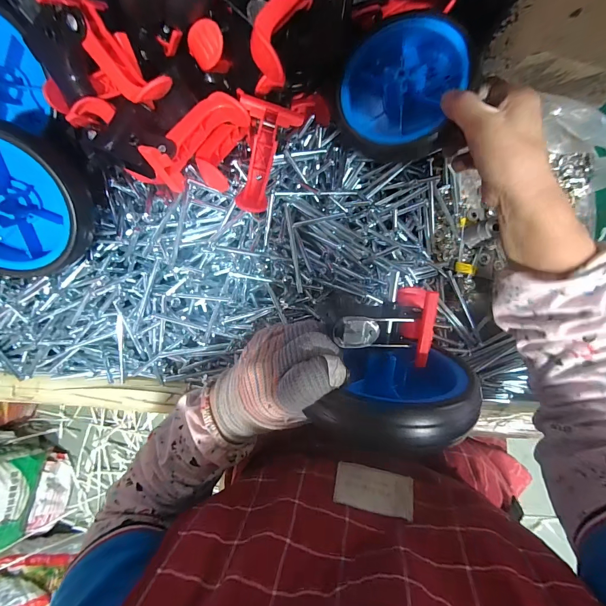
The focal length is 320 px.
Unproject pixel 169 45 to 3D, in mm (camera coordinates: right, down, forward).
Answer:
(-133, -254, 317)

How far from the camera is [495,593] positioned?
190mm

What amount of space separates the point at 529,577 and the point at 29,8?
55.2 cm

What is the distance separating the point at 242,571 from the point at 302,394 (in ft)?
0.418

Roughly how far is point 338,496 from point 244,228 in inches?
10.55

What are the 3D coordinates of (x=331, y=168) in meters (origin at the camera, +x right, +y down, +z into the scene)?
(0.032, -0.153, 0.364)

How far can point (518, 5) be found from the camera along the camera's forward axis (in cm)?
25.1

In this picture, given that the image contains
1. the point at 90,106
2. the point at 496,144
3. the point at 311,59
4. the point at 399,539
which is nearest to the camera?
the point at 399,539

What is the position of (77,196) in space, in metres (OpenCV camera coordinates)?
(-0.202, -0.095, 0.287)

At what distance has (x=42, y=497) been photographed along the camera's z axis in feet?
3.349

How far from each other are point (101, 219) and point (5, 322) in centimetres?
16.6

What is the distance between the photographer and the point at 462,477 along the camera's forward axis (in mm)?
337

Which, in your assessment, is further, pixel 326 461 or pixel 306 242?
pixel 306 242

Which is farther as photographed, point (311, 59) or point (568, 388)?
point (311, 59)

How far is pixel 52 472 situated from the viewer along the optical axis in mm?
1046

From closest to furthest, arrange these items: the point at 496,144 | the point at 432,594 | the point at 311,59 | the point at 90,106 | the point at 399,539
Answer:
the point at 432,594 < the point at 399,539 < the point at 496,144 < the point at 90,106 < the point at 311,59

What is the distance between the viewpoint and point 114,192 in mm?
337

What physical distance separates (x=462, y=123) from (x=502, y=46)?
3.62 inches

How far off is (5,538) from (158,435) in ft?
3.707

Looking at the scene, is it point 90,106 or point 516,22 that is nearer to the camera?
point 516,22

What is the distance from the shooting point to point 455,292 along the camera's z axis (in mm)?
385

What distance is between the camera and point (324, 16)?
32.1 cm

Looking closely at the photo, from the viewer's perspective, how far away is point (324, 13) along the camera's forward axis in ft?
1.048
